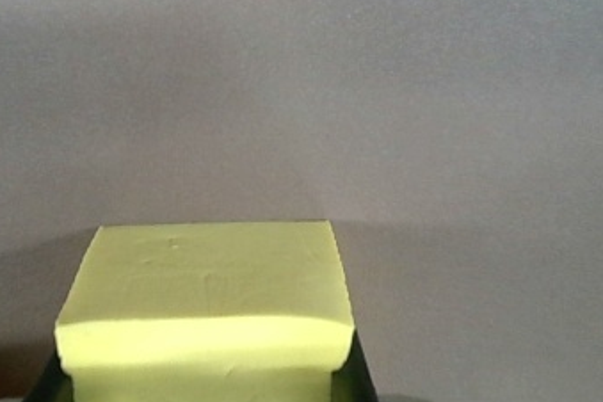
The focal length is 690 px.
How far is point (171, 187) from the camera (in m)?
0.186
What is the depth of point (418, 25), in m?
0.181
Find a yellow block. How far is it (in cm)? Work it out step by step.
Pixel: (205, 335)
Endpoints: (73, 377), (329, 377)
Apparent span = 329 - 73 = 256 px
Real span ~ 5.0 cm
Distance = focal length * real span / apparent span = 690 * 5.0 / 256 = 13.5 cm
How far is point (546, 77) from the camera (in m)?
0.185
